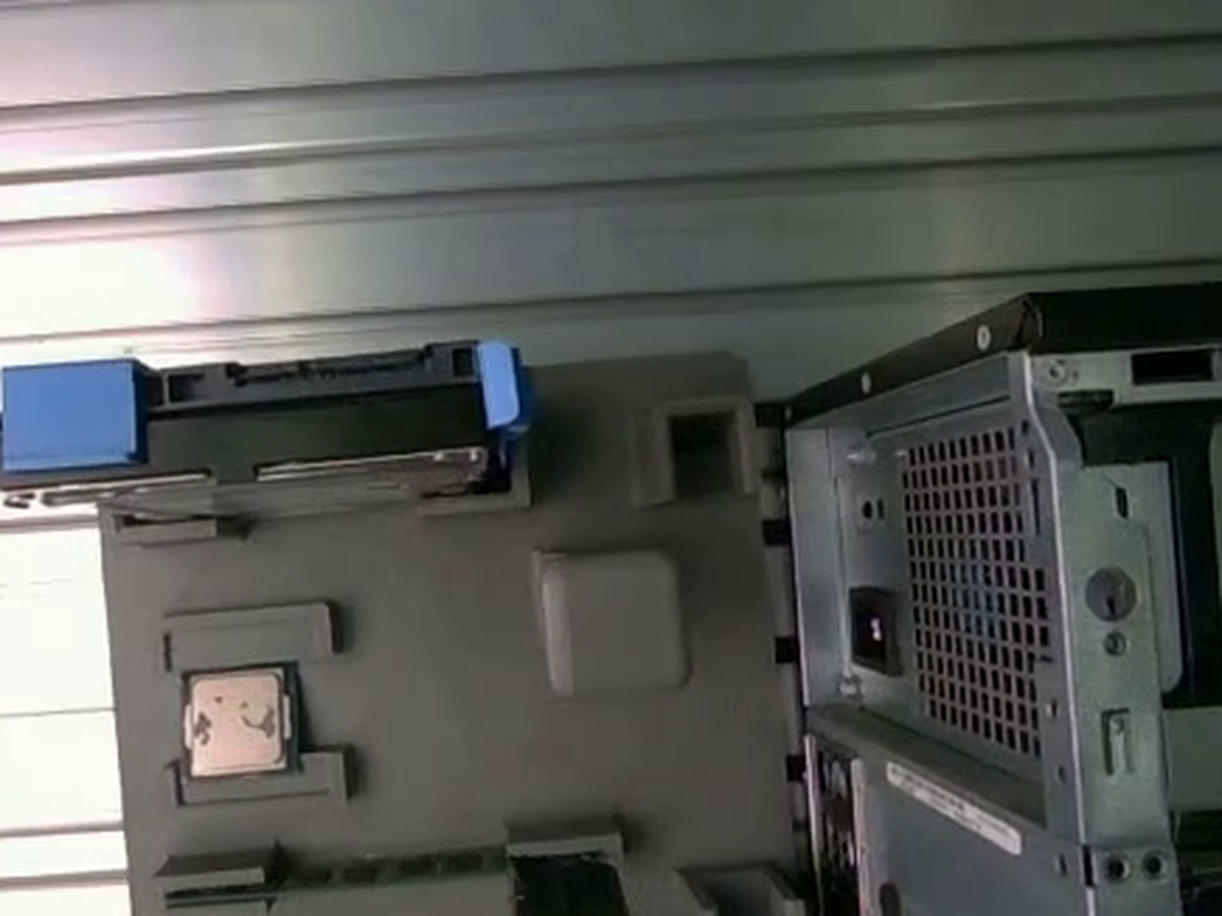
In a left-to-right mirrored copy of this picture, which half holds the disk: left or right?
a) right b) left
a) right

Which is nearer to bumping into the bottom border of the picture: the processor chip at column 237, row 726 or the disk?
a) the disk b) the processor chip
b) the processor chip

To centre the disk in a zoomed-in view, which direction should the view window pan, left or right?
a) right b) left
b) left

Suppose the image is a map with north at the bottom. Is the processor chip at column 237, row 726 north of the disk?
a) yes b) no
a) yes

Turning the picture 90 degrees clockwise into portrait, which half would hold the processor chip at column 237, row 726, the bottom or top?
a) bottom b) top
b) top

